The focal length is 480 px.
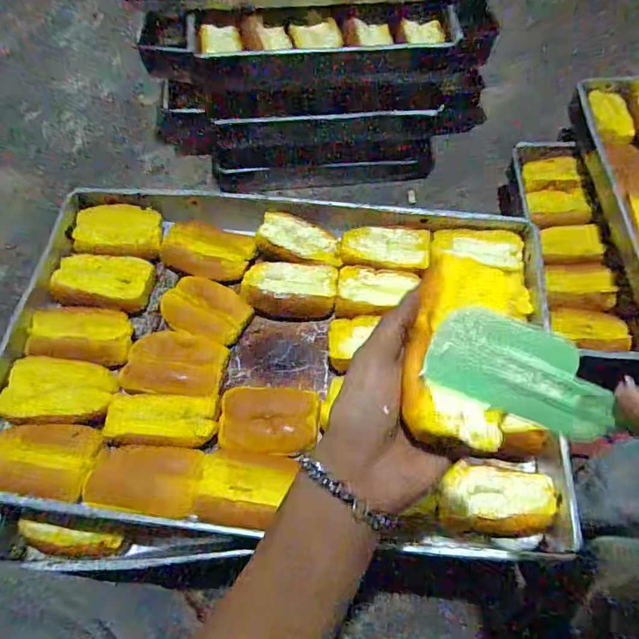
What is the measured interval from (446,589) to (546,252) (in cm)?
62.0

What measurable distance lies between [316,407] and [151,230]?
339mm

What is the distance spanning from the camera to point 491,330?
246mm

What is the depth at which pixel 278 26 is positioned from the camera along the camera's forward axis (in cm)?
77.0

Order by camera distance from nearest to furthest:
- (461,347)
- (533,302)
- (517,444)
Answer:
1. (461,347)
2. (517,444)
3. (533,302)

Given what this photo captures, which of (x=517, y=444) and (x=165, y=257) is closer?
(x=517, y=444)

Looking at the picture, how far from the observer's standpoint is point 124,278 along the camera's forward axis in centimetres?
62.5

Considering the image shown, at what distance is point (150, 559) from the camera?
0.532 metres

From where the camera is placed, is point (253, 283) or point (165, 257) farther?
point (165, 257)

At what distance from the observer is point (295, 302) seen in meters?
0.602

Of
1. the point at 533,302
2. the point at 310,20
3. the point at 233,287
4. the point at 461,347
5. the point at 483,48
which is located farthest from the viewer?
the point at 483,48

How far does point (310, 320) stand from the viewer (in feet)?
2.009

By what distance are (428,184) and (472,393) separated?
788 millimetres

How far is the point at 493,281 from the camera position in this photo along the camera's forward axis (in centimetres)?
60.0

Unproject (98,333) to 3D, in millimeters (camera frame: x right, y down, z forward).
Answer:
(-267, 16, 581)

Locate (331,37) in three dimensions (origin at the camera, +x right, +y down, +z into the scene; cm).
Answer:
(2.0, -45.8, 77.7)

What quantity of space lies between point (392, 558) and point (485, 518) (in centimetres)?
10.2

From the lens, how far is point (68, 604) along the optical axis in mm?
466

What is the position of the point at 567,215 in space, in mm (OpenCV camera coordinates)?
(434, -182, 840)

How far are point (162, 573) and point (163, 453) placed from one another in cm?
12.9

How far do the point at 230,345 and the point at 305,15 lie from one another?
1.814 feet

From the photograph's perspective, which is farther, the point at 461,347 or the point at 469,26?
the point at 469,26

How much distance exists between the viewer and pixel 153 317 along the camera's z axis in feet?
2.064
